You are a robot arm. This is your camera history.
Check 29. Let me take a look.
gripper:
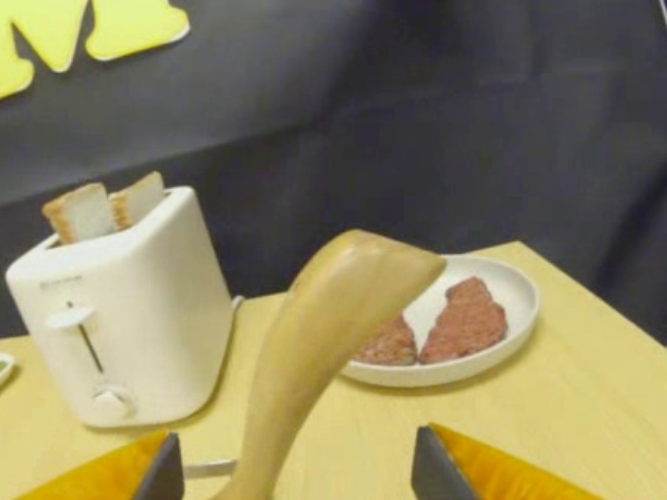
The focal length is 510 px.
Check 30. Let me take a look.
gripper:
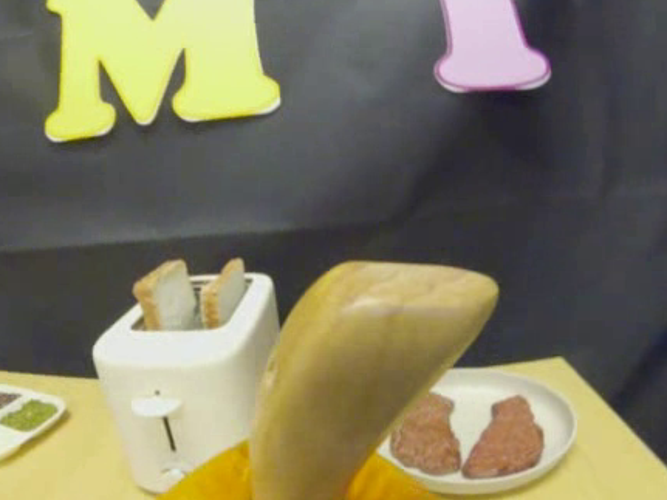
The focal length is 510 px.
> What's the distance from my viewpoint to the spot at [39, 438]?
0.444 m, roughly.
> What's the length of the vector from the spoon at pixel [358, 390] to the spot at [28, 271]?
It comes to 0.758 m.
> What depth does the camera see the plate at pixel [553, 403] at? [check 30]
I'd estimate 0.443 m.
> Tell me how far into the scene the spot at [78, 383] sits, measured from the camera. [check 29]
0.336 m or so.
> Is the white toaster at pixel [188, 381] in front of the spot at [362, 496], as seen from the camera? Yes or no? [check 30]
no
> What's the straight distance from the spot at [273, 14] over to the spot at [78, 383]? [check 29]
Around 0.541 m.
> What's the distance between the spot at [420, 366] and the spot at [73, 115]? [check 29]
My estimate is 0.580 m.
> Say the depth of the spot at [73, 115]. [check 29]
About 0.601 m.
